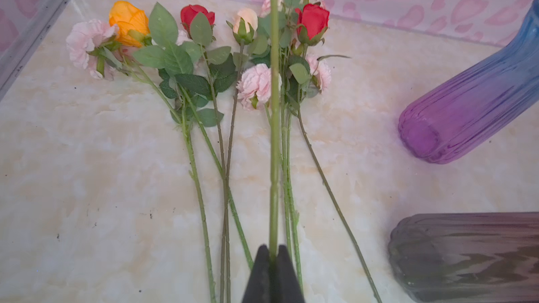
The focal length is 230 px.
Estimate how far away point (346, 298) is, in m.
0.271
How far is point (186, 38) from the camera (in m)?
0.355
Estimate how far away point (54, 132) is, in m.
0.304
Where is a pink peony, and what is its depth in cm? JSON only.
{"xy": [321, 72], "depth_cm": 36.7}
